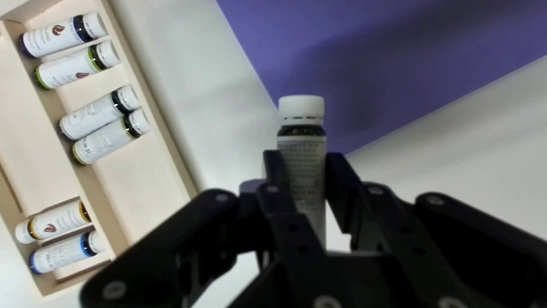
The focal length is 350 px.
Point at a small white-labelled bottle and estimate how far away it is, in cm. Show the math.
Position in the image: (77, 248)
Endpoints: (28, 265), (101, 240)
Span in pixels = √((101 − 28)² + (265 − 240)²) = 77 px
Actual span ≈ 7.6 cm
Distance = focal length × actual span ÷ span in pixels = 350 × 7.6 ÷ 77 = 34.5 cm
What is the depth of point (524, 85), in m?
0.29
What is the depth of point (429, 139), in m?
0.31
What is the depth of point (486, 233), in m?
0.10
